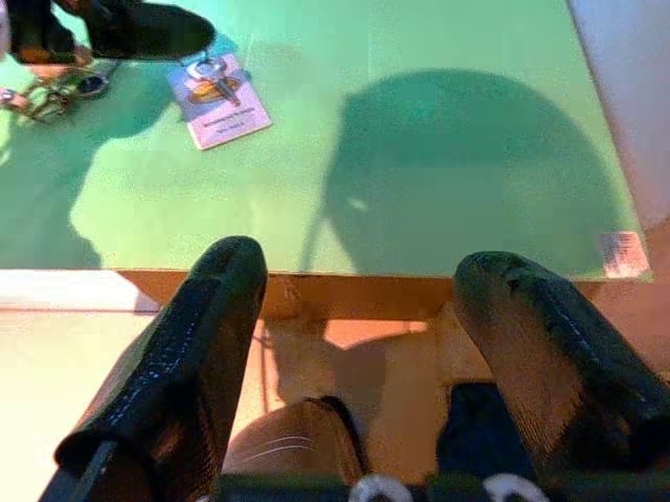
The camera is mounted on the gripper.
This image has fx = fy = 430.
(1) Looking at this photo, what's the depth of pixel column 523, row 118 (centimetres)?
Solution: About 27.8 cm.
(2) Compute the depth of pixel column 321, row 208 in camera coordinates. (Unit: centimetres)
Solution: The depth is 26.6 cm.
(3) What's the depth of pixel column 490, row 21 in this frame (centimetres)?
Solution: It's 30.3 cm away.
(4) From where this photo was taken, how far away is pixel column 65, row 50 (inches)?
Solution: 8.6 in from the camera.
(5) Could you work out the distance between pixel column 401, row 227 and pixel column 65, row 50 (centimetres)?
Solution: Around 20.7 cm.
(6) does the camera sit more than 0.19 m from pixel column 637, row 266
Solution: Yes.
